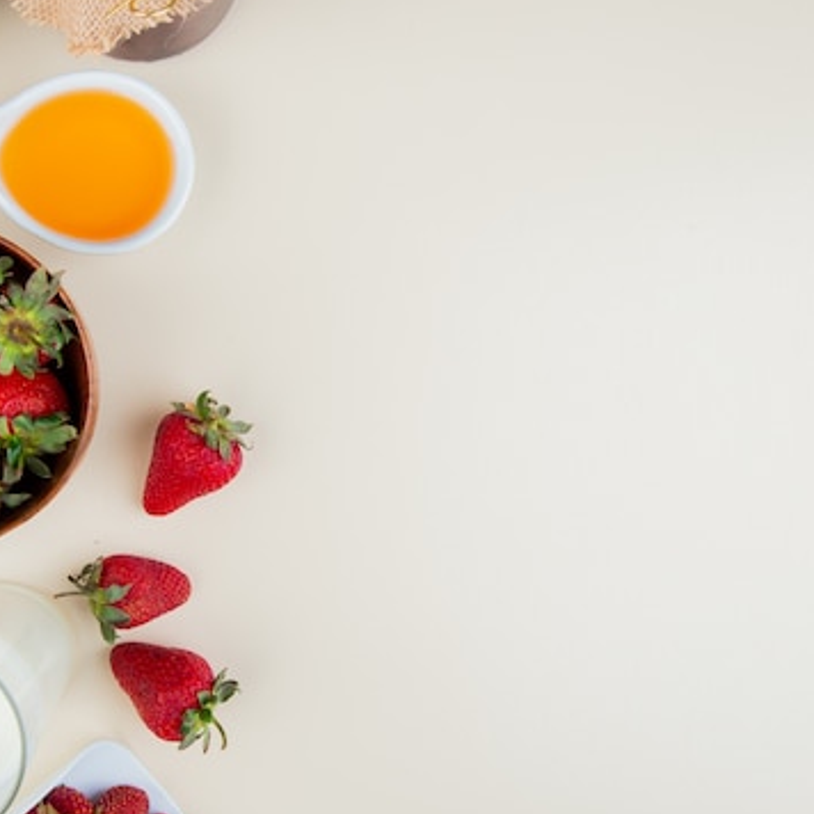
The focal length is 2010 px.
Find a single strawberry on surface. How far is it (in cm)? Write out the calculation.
Position in the image: (172, 691)
Edges: (113, 645), (225, 730)
Size in pixels = sqrt((225 - 113)^2 + (730 - 645)^2) = 141 px
Physical size ≈ 5.4 cm
Depth = focal length * physical size / size in pixels = 2010 * 5.4 / 141 = 77.0 cm
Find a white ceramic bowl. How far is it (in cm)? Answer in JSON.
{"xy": [3, 117], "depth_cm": 74.9}
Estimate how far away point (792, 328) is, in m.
0.82
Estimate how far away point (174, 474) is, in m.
0.76
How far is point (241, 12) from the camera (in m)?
0.79
